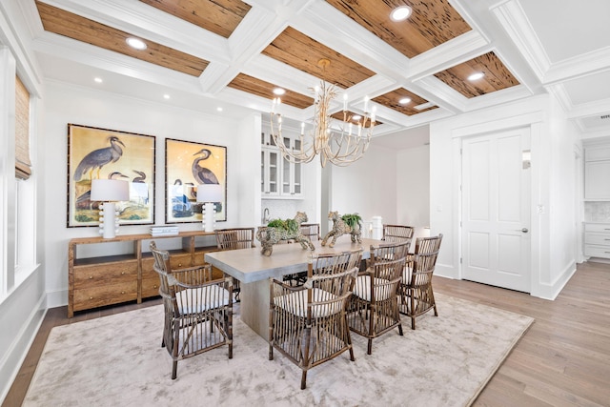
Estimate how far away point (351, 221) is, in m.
3.375
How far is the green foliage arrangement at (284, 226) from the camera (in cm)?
274.8
